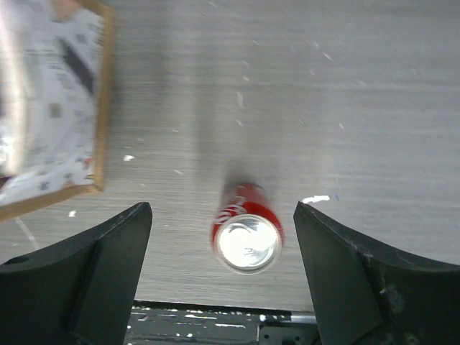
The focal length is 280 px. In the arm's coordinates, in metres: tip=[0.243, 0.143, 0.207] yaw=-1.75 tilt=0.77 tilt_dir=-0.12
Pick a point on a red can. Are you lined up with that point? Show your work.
Red can: pixel (246, 237)
Where the gripper would land if lowered straight down: (233, 173)
Offset right in the picture: about 0.014 m
Offset up in the picture: about -0.042 m
Picture right, in the arm's axes = (cos(yaw), sin(yaw)) = (cos(-1.75), sin(-1.75)) = (-0.178, -0.984)
Picture up, in the arm's axes = (-sin(yaw), cos(yaw)) = (0.984, -0.178)
Move = offset right * picture right + offset up * picture up = 0.014 * (-0.178, -0.984) + (-0.042) * (0.984, -0.178) = (-0.044, -0.006) m
New position = tip + move = (0.243, 0.143) + (-0.044, -0.006) = (0.199, 0.137) m
Distance to move = sqrt((-0.044)^2 + (-0.006)^2) = 0.044 m
Lined up (within 0.02 m)? 0.044 >= 0.02, so no
